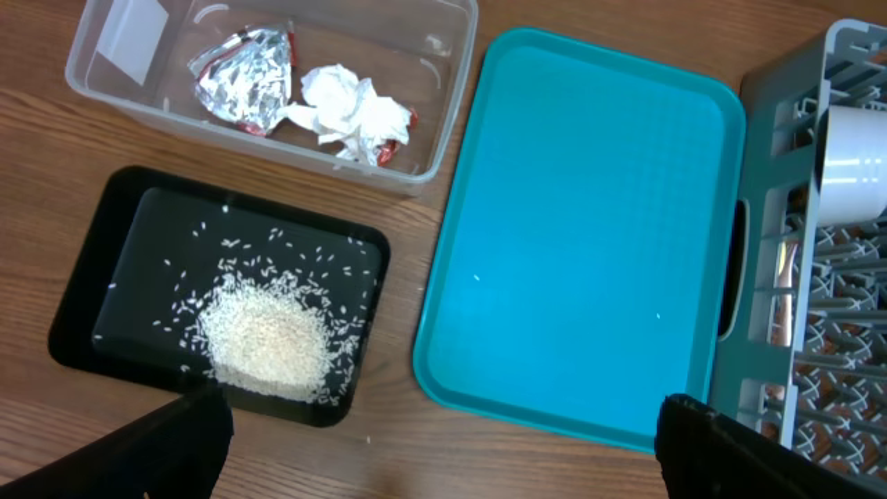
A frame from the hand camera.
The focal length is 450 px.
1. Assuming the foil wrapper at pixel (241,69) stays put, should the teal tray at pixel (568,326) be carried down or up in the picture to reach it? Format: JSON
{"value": "up"}
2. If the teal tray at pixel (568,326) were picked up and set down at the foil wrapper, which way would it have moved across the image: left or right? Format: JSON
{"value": "left"}
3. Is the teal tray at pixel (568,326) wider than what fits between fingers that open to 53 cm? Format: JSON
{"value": false}
